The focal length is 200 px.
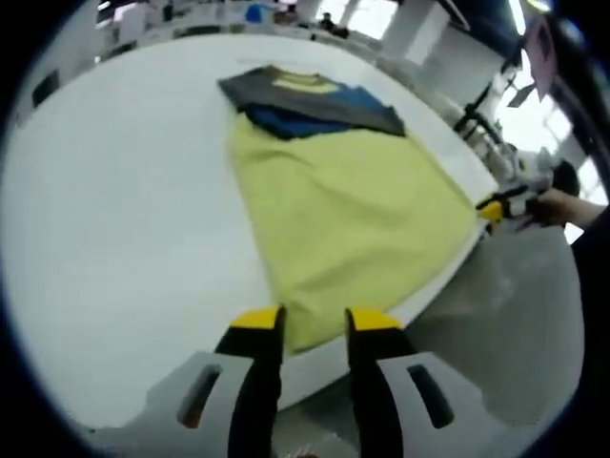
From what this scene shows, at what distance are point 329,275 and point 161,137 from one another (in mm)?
225

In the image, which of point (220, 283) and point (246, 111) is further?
point (246, 111)

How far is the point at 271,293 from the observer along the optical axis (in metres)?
0.13

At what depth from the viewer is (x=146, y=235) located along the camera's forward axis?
0.11 m

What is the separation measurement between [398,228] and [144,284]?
227mm

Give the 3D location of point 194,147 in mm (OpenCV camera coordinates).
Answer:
(-120, -77, 171)

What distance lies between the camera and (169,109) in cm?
19.3

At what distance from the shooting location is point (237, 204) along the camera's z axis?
0.503 feet

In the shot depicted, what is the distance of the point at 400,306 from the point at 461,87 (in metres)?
5.02

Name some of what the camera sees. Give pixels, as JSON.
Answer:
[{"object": "white table", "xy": [114, 191]}]

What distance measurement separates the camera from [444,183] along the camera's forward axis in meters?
0.29

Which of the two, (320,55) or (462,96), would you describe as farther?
(462,96)

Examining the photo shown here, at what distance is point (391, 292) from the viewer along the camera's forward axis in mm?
155

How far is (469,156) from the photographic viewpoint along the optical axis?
493mm

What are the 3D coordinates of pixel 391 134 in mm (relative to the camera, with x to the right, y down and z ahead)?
(138, -157, 315)

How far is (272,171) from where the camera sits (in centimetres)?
17.6

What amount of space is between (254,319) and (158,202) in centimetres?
12.3

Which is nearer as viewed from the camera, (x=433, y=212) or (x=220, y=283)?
(x=220, y=283)
